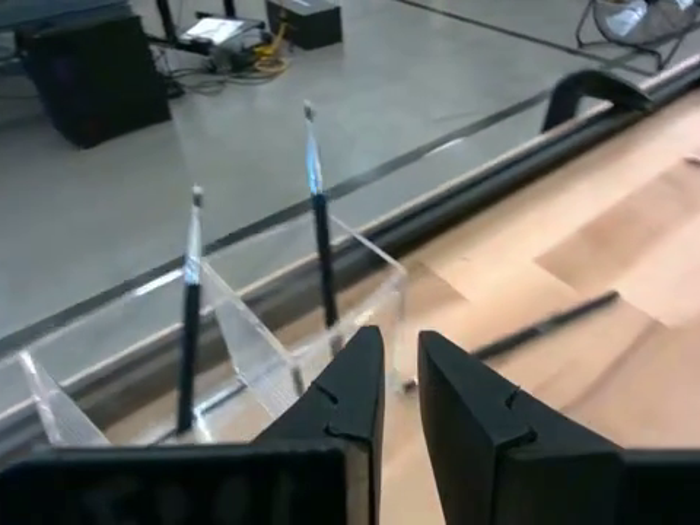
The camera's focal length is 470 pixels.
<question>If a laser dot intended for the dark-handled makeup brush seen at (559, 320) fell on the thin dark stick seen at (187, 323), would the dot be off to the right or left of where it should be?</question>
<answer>left</answer>
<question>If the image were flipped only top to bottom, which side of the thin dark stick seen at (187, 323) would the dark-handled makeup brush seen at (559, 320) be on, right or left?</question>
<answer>right</answer>
